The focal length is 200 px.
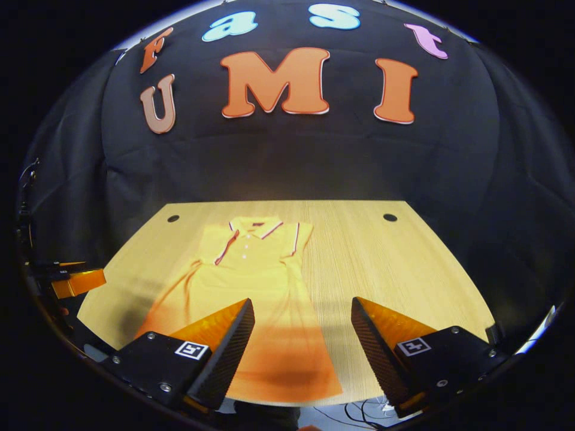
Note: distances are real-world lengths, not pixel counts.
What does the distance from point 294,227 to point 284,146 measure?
30.6cm

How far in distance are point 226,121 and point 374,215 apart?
62.6 cm

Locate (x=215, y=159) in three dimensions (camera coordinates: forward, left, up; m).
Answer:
(0.651, 0.269, 0.235)

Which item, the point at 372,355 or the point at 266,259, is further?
the point at 266,259

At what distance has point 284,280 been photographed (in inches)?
15.16

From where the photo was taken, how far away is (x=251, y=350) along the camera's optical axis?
236 mm

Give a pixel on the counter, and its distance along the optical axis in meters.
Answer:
(392, 269), 0.387 meters

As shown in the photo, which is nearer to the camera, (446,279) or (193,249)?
(446,279)

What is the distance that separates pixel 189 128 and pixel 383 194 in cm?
79.4

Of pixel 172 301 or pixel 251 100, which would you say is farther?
pixel 251 100

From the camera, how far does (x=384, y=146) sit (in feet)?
1.842

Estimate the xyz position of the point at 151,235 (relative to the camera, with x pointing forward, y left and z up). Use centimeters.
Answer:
(57.3, 50.1, -7.9)

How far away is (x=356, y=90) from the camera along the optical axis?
0.441 m

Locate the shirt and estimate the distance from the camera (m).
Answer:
(254, 287), 0.369 m

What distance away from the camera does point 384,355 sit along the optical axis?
6.0 centimetres

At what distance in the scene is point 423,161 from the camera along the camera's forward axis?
571 millimetres

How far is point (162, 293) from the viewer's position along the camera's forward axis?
335 millimetres

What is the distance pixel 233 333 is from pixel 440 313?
39.7 cm

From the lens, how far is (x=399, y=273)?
1.218ft
